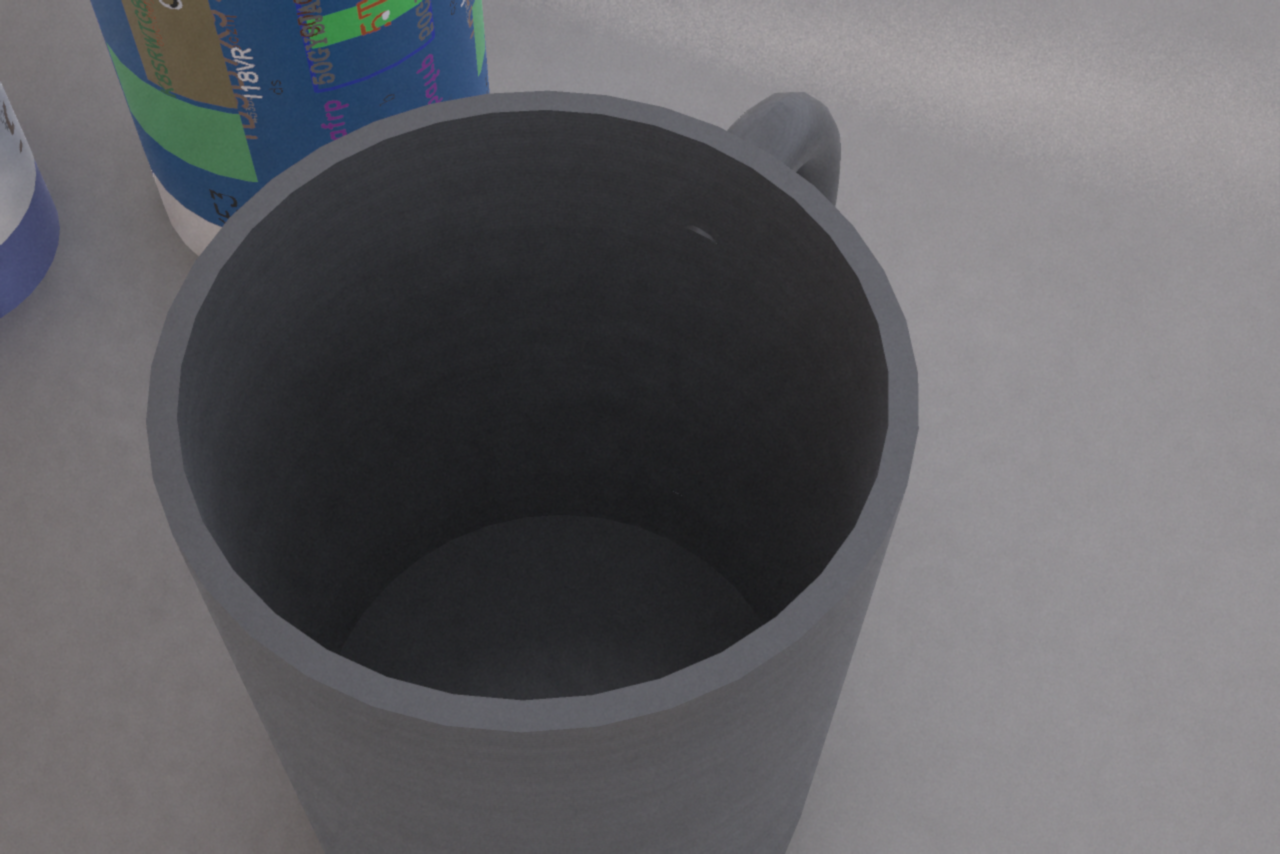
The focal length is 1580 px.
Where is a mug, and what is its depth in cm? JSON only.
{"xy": [542, 470], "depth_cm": 24.5}
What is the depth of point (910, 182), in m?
0.303
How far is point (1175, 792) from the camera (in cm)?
23.8
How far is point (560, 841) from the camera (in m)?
0.165
